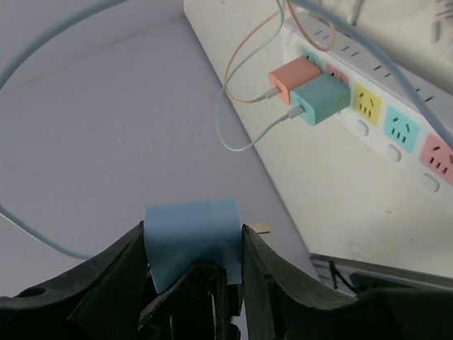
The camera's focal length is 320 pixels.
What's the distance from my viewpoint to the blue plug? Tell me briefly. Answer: Roughly 13.6 centimeters from the viewpoint.
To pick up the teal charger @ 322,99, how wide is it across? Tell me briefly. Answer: About 4.5 centimeters.
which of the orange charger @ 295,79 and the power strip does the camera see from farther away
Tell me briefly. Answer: It's the orange charger.
